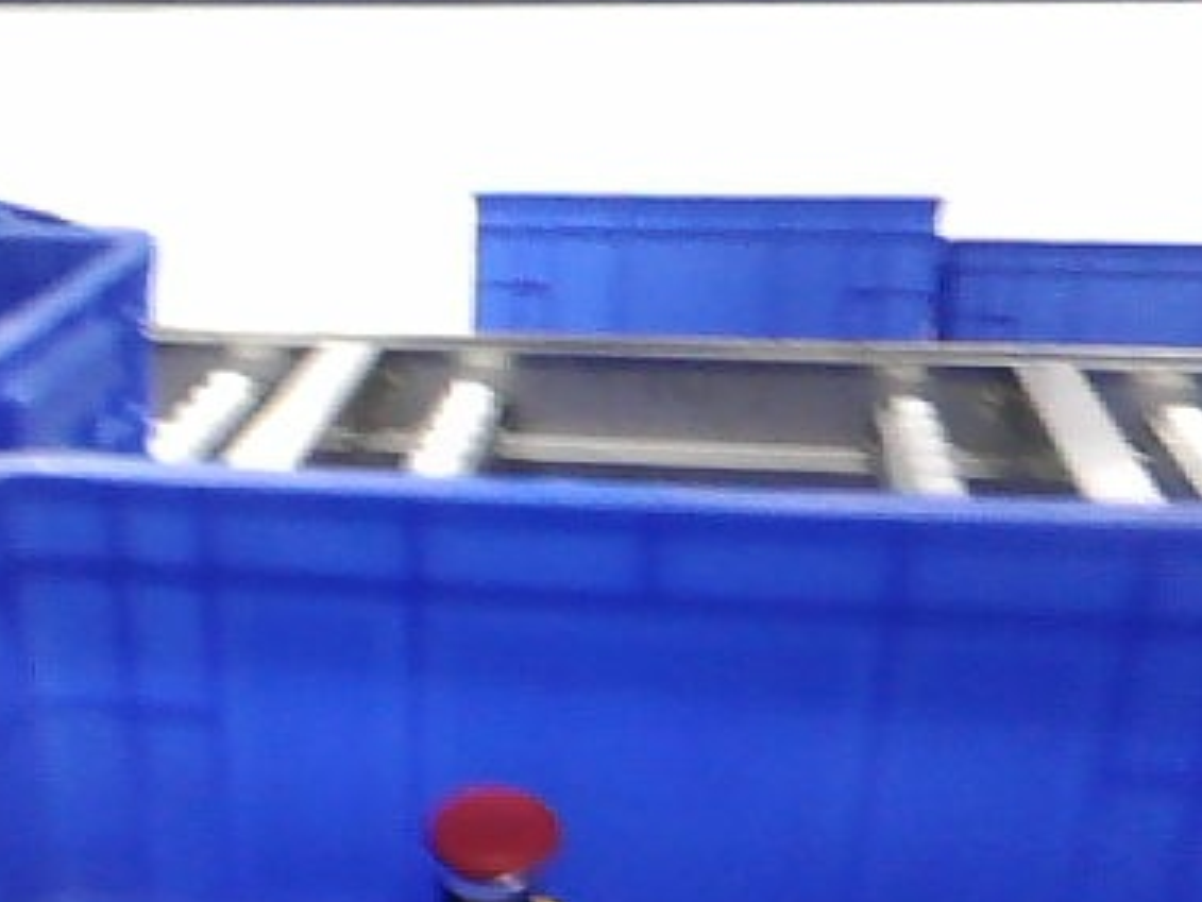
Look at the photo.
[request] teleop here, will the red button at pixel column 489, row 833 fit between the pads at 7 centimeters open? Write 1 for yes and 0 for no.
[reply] 1
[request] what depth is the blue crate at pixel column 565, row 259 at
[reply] 119.1 centimeters
